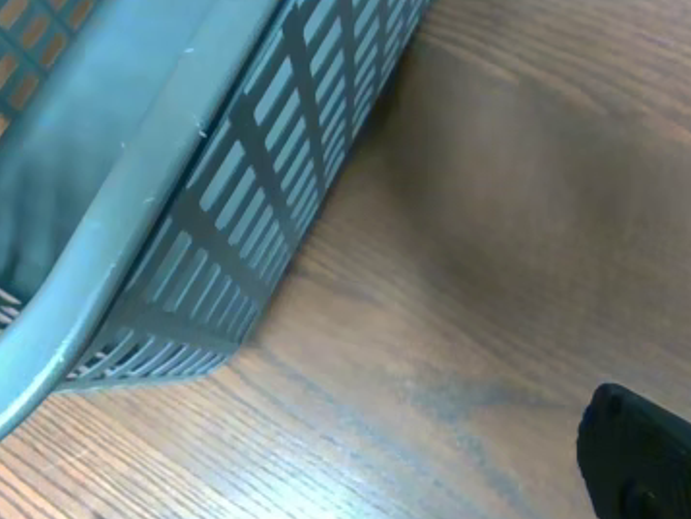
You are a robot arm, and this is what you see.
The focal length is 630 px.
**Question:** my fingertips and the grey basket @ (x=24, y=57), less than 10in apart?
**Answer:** nope

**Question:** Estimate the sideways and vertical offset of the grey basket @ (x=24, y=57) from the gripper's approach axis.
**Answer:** left 7.0in and down 1.4in

